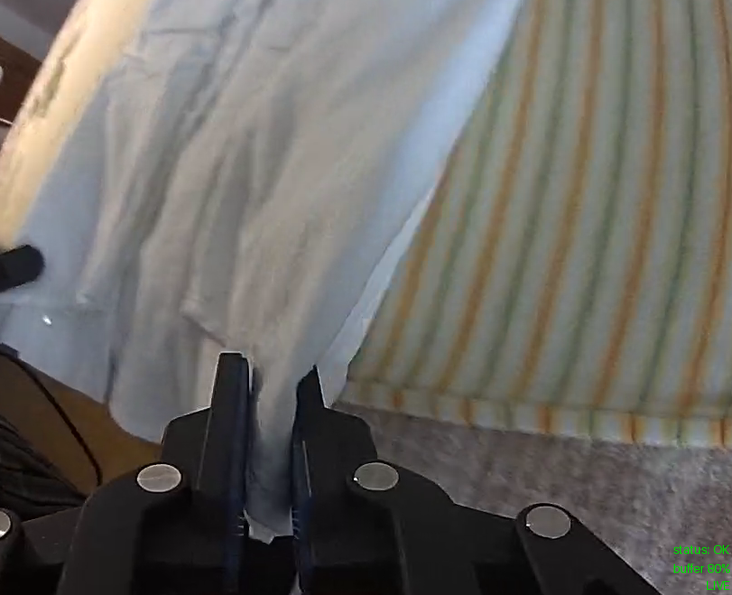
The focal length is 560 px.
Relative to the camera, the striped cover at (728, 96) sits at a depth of 113 millimetres.
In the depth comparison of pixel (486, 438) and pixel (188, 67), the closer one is pixel (486, 438).
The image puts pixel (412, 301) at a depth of 153 millimetres.
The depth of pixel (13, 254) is 230 millimetres.
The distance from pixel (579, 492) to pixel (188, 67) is 240 millimetres.
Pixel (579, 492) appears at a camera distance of 118 millimetres.
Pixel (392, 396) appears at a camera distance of 147 millimetres.
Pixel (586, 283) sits 130 millimetres from the camera.
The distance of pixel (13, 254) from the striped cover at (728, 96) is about 291 millimetres.
